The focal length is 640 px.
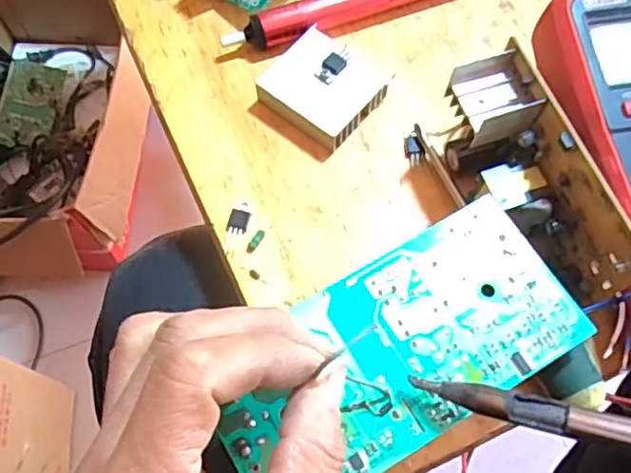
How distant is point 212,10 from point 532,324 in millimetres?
250

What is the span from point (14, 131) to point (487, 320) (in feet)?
2.757

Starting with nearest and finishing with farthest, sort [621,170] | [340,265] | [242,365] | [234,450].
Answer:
[242,365] → [234,450] → [621,170] → [340,265]

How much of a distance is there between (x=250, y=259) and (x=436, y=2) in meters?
0.190

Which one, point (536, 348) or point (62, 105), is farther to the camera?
point (62, 105)

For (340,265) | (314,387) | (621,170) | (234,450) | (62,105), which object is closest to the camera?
(314,387)

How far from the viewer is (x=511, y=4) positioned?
0.370 meters

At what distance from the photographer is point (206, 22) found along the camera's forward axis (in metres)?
0.368

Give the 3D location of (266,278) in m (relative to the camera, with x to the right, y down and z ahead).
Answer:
(-0.024, 0.021, 0.309)

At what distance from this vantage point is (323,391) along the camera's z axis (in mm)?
207

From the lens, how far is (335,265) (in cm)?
31.1

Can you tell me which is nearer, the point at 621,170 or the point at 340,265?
the point at 621,170

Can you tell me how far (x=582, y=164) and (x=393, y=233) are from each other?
3.64 inches

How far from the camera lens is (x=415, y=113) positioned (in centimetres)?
34.1

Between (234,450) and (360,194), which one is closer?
(234,450)

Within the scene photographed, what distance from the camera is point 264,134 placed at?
33.9 cm

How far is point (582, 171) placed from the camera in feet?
0.873

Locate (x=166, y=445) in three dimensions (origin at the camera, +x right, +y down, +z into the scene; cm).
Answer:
(-4.0, 5.7, 17.3)

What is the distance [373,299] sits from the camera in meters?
0.261

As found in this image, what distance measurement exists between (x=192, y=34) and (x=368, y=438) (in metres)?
0.246

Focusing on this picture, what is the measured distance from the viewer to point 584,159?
26.3 centimetres

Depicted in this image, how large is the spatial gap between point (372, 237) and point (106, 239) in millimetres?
554

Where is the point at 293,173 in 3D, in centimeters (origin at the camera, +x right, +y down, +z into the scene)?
(-1.2, -3.3, 33.0)
